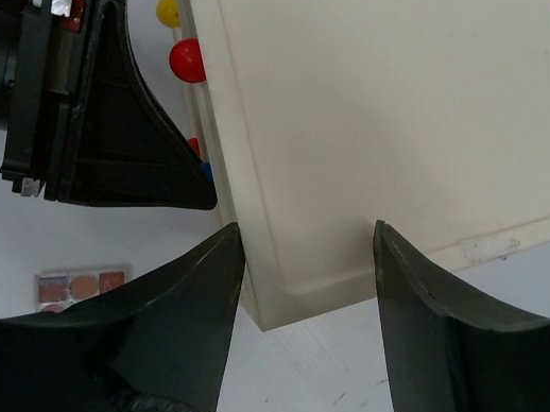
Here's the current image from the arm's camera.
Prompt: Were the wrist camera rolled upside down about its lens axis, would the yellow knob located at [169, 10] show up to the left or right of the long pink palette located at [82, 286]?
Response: Left

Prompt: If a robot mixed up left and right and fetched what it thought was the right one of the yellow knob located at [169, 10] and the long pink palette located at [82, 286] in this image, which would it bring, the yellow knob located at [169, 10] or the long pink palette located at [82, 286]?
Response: The long pink palette

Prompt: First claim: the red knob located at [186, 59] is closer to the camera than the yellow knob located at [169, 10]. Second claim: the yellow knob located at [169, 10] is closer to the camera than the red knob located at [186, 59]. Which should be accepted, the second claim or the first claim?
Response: The first claim

